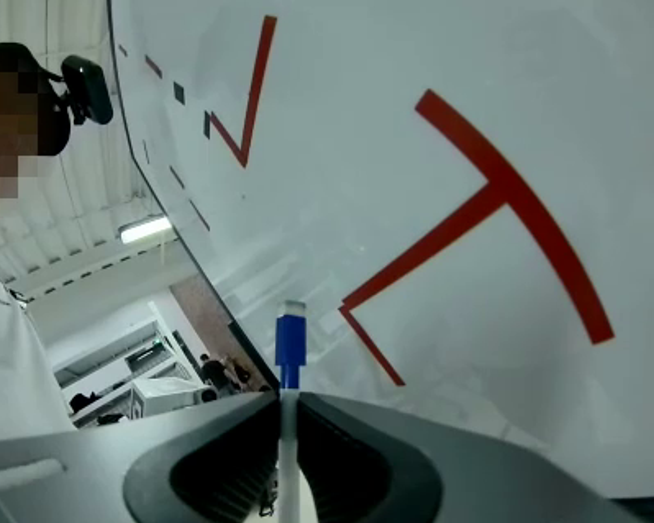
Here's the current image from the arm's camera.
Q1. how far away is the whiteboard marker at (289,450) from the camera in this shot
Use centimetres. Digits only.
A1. 10.1

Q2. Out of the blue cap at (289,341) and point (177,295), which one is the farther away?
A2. point (177,295)

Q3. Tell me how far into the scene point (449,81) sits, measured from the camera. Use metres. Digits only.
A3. 0.078

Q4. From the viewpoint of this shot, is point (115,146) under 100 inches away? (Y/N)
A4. Y.

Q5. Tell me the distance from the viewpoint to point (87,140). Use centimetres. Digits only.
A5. 114.4

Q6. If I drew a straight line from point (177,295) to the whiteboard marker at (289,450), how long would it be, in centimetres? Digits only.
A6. 564.0

